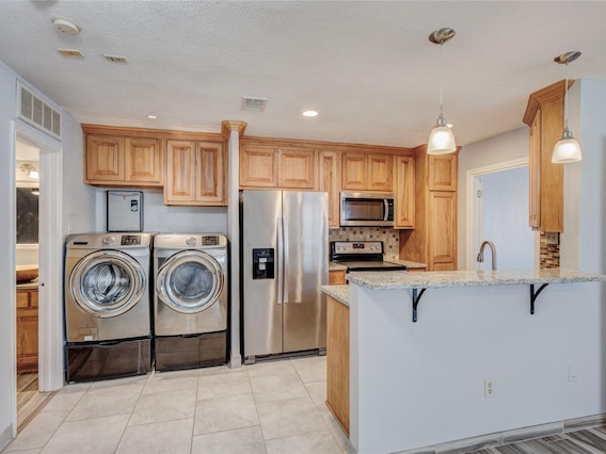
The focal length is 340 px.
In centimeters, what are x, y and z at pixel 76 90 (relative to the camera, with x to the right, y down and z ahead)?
(-169, -102, 252)

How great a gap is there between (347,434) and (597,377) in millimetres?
1747

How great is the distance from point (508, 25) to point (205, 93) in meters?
1.97

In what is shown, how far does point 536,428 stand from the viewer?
7.24 ft

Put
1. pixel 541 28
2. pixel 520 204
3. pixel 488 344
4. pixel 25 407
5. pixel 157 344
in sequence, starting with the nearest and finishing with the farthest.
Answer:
pixel 541 28
pixel 488 344
pixel 25 407
pixel 157 344
pixel 520 204

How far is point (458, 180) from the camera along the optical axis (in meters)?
4.30

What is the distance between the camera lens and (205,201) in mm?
3704

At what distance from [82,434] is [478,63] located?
3.47 m

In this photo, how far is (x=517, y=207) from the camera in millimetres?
5220

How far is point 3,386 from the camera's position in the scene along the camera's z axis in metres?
2.10

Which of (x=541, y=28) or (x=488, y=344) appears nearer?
(x=541, y=28)

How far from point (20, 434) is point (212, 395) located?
1.25 metres

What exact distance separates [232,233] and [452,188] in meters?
2.77

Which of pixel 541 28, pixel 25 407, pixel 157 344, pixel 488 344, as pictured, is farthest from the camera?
pixel 157 344

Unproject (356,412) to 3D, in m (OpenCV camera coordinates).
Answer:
(0.30, 1.05, 1.93)

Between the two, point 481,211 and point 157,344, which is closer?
point 157,344

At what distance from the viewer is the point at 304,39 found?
1.86 m

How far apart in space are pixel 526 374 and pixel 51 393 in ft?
11.7

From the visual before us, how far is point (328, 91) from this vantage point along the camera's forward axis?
2.56 meters

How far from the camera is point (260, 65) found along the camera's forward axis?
2.15 metres

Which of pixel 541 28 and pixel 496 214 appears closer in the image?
pixel 541 28

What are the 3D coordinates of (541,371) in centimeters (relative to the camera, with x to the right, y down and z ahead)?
(153, 93, 222)

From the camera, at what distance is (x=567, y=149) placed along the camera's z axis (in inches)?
76.8
